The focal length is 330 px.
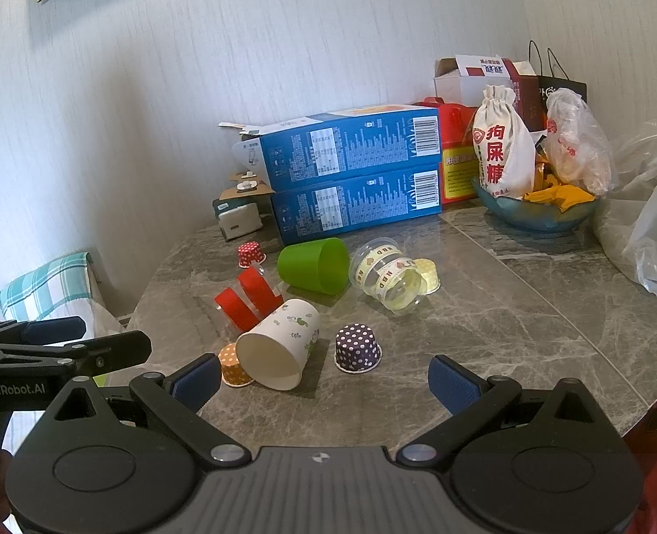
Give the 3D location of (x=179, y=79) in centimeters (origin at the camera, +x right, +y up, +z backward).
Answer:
(-34.4, 44.2, -61.3)

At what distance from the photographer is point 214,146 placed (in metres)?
0.708

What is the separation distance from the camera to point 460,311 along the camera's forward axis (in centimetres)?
35.4

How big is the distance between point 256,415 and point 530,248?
444 millimetres

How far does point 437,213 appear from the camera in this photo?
596 mm

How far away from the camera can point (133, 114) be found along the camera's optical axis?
2.040 ft

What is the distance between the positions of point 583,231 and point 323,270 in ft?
1.504

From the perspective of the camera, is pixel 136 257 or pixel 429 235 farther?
pixel 136 257

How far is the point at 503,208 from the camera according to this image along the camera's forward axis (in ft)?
1.473

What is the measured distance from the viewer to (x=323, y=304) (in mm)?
418

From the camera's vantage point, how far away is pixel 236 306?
1.194ft

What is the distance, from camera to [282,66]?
651mm

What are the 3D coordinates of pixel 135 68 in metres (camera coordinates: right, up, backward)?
(-0.454, 0.478, -0.570)

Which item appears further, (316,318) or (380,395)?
(316,318)

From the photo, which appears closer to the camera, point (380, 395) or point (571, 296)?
point (380, 395)

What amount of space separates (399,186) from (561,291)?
0.327 meters

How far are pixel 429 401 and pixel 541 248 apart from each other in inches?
12.85

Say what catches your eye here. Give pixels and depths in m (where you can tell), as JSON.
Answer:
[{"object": "clear plastic cup", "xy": [390, 278]}, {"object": "plaid cushion", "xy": [44, 289]}, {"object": "pale yellow liner", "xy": [427, 272], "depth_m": 0.387}]
